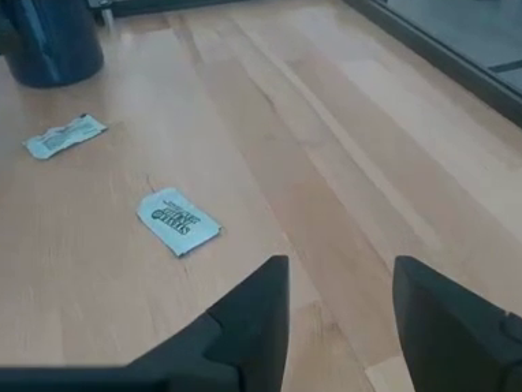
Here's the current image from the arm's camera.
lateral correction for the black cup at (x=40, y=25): Left: 25 centimeters.
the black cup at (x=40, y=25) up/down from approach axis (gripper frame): Up: 7 centimeters.
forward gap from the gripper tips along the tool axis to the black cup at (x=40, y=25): 33 centimeters.
